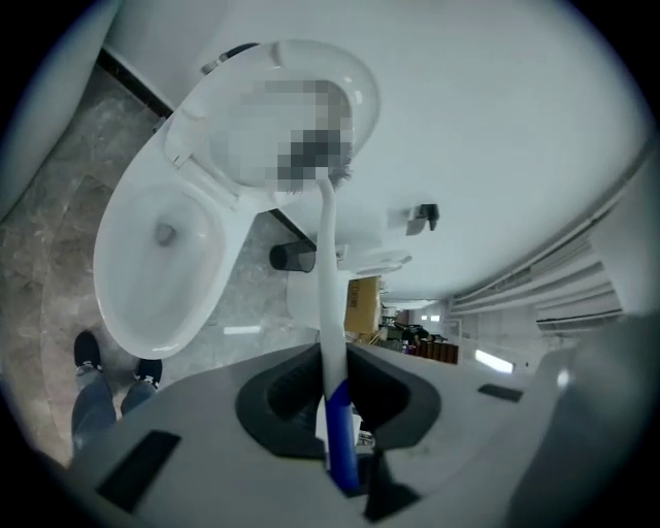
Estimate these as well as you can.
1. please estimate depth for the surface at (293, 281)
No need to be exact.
approximately 1.21 metres
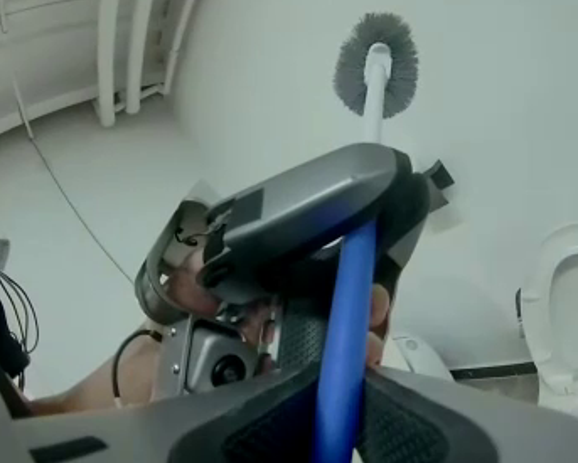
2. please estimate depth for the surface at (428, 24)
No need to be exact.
approximately 0.57 metres
